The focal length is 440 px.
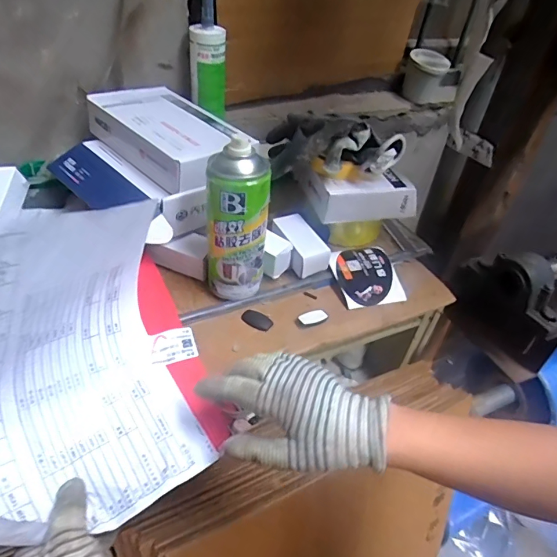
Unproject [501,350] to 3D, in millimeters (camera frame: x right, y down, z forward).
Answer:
(339, 110, 671)

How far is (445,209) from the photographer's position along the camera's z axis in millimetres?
651

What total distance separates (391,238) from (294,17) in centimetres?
41.4

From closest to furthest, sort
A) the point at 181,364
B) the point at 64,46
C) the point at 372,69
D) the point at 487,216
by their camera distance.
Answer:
1. the point at 181,364
2. the point at 64,46
3. the point at 487,216
4. the point at 372,69

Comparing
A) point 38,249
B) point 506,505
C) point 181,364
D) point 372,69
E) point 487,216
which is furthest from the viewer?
point 372,69

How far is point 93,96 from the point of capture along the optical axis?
22.20 inches

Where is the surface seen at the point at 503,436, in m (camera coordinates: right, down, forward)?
(0.181, 0.127, 0.353)

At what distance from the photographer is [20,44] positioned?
541mm

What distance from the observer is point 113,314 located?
42.8 cm

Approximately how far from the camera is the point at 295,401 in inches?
13.24

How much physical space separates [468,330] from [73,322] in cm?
58.4

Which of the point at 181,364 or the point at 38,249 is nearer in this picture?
the point at 38,249

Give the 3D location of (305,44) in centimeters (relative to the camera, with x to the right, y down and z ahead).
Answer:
(4.9, -42.1, 79.2)

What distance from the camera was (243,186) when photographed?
0.43 metres

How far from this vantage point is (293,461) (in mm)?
335

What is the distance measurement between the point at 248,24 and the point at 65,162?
1.267 ft

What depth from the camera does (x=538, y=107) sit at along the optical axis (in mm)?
528

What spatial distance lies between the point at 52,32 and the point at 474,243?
63.9 cm

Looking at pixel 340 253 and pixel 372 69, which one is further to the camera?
pixel 372 69

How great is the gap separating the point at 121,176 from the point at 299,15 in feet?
1.46

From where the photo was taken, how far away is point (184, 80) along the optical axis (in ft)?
2.04

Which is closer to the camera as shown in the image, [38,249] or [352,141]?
[38,249]

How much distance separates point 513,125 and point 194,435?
52.0 cm
